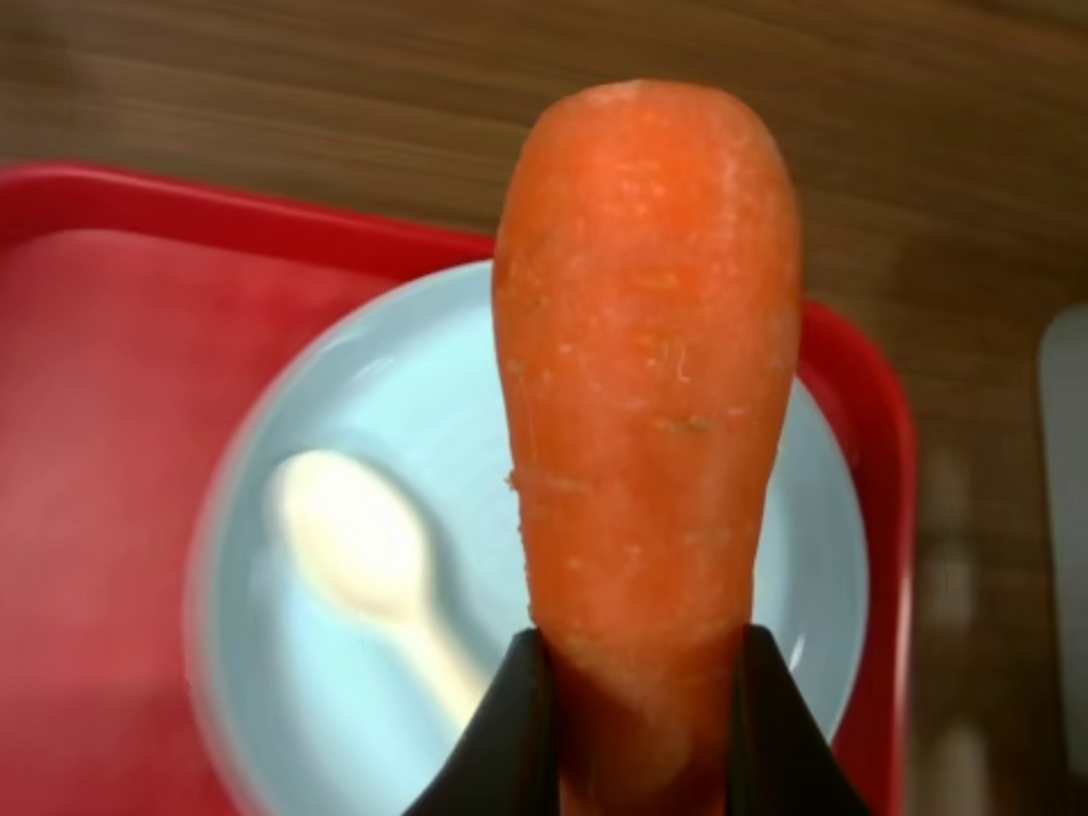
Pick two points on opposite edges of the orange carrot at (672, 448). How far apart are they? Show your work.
Real size ~ 3.1 cm
Edges: (510, 448), (776, 448)
Size in pixels = 776 - 510 = 266 px
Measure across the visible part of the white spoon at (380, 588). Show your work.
Real size ~ 2.8 cm
Edges: (353, 616), (429, 541)
Size in pixels = sqrt((429 - 353)**2 + (616 - 541)**2) = 107 px
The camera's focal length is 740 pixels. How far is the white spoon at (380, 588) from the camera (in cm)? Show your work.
Depth = focal length * real size / size in pixels = 740 * 2.8 / 107 = 19.4 cm
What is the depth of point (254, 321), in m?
0.219
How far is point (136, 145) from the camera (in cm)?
22.2
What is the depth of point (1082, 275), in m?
0.298
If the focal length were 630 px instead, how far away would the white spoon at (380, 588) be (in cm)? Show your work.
Depth = focal length * real size / size in pixels = 630 * 2.8 / 107 = 16.5 cm
